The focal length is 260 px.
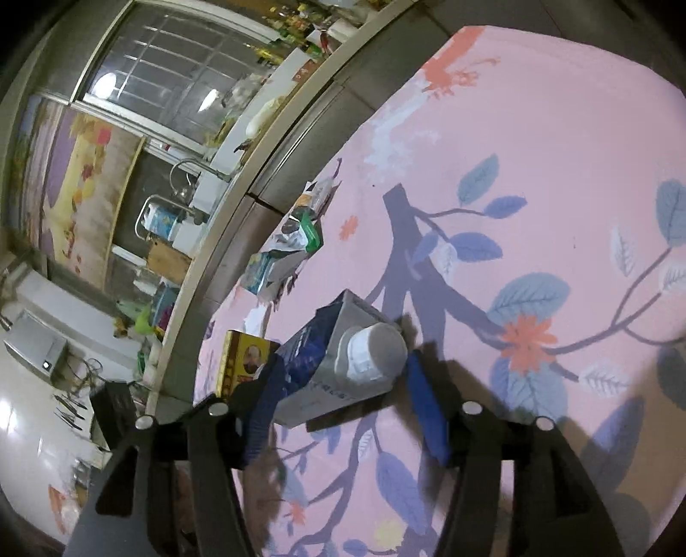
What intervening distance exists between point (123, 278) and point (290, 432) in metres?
1.674

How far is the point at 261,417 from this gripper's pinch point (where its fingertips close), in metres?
0.058

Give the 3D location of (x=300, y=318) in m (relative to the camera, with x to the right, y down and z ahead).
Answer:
(-0.051, 0.027, 0.292)

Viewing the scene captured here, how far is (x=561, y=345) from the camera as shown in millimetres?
91

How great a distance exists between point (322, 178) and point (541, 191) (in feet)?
1.243

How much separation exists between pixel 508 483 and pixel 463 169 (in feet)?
0.680

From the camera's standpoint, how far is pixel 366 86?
1.738 feet

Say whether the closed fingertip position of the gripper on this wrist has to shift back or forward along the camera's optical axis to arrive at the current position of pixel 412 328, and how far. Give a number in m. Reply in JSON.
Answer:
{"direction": "forward", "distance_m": 0.038}

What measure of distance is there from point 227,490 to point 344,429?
15.3 centimetres

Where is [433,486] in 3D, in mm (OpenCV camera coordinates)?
(49, 108, 114)

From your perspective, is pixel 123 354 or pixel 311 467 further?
pixel 123 354

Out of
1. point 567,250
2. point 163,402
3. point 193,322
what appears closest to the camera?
point 567,250

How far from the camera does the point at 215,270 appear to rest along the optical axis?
753 millimetres

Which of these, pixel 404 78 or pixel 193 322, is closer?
pixel 404 78

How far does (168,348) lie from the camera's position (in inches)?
35.34

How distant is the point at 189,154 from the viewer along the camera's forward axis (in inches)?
38.62

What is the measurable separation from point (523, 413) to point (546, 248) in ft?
0.278

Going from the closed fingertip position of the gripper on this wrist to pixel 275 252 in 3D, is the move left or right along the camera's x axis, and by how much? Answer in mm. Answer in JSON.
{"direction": "left", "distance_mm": 94}

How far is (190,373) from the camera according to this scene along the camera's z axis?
100.6cm

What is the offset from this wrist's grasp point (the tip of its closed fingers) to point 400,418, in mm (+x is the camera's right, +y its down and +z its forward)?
(33, 41, 21)

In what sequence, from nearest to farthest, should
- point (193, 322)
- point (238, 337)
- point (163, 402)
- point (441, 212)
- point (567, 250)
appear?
point (567, 250), point (441, 212), point (238, 337), point (193, 322), point (163, 402)

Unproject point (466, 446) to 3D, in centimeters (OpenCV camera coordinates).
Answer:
(3.4, 4.3, 6.0)

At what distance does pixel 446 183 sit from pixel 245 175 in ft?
1.929

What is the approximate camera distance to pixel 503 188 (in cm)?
14.0

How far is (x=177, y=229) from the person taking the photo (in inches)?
43.81

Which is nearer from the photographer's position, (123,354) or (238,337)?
(238,337)

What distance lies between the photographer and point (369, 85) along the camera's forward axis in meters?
0.529
